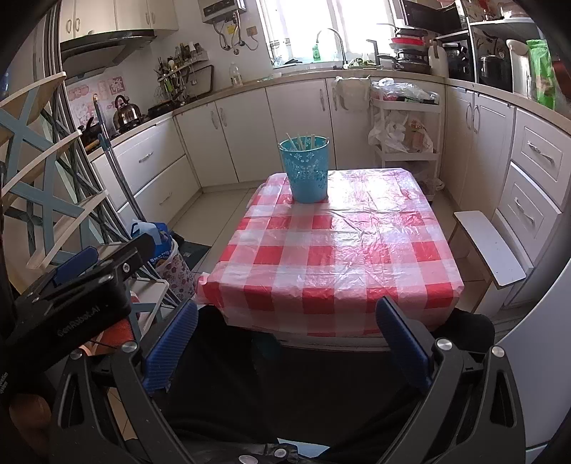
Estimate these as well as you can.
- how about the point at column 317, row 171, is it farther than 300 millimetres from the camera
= yes
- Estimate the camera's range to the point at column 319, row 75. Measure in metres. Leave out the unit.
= 1.003
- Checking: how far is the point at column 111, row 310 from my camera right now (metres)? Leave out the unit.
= 0.071
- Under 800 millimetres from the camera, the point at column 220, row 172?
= no
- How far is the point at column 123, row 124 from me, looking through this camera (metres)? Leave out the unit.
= 1.125
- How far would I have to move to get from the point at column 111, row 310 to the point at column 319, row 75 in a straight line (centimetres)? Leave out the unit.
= 137.8
